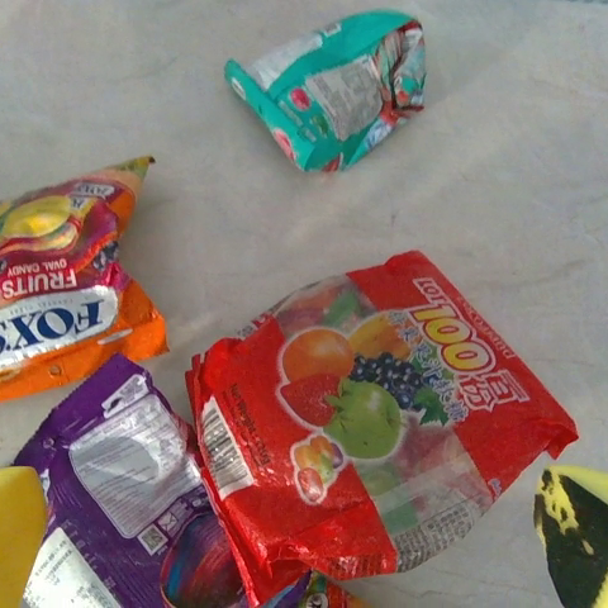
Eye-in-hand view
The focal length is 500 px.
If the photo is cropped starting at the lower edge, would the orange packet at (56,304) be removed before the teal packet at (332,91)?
Yes

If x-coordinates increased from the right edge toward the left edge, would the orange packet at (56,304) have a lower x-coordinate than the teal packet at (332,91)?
No

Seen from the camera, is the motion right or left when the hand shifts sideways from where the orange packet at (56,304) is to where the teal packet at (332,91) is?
Right

